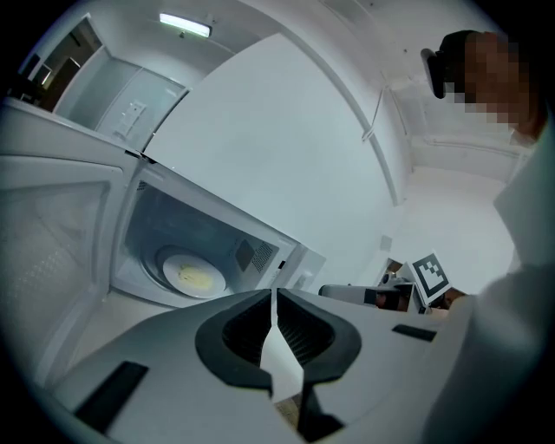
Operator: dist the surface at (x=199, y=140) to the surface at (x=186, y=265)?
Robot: A straight line from the surface at (x=199, y=140) to the surface at (x=186, y=265) would be 49.6 cm long.
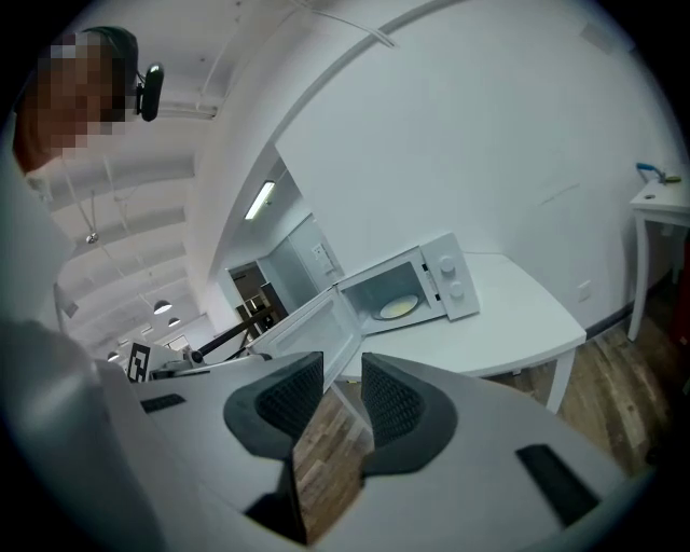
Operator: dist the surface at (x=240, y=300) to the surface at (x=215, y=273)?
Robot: A straight line from the surface at (x=240, y=300) to the surface at (x=215, y=273) would be 109.7 cm long.
